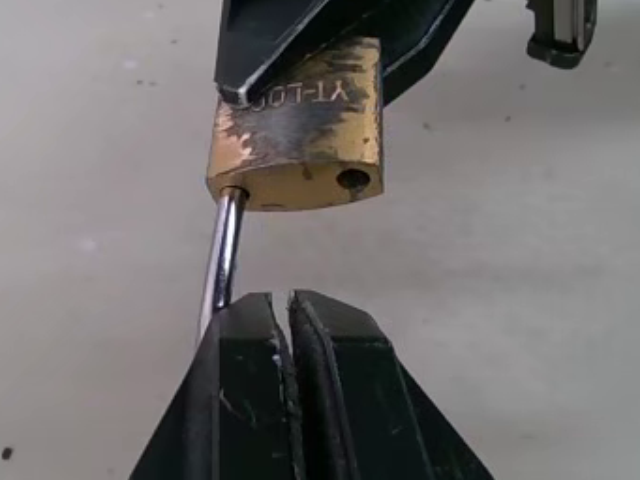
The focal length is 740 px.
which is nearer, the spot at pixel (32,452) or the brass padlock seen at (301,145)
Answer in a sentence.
The brass padlock seen at (301,145) is the nearer one.
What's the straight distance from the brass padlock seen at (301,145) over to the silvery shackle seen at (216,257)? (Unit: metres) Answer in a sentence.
It comes to 0.021 meters.
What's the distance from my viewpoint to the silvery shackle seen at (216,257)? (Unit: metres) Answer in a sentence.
The depth is 0.107 meters.
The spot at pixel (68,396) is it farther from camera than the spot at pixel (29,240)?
no
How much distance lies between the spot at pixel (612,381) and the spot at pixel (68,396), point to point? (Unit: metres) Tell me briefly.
Approximately 0.141 meters.
